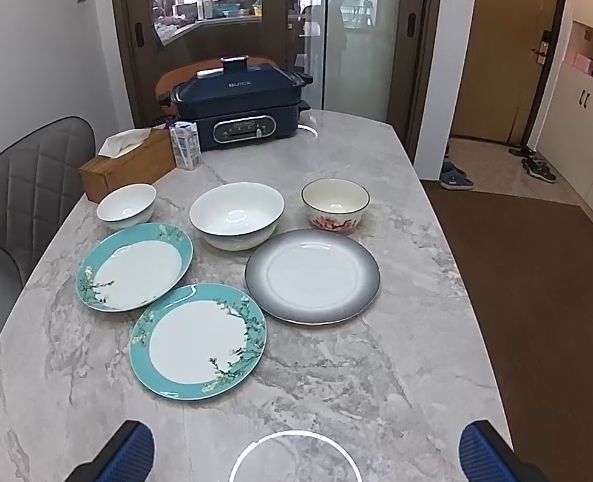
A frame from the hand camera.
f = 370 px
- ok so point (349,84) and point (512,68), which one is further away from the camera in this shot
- Point (512,68).
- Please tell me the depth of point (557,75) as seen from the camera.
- 234 centimeters.
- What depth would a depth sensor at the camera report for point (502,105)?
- 272 centimeters.
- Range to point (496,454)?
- 8 centimeters.
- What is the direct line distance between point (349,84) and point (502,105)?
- 162 centimeters.
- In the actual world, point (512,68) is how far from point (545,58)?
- 35 centimeters.
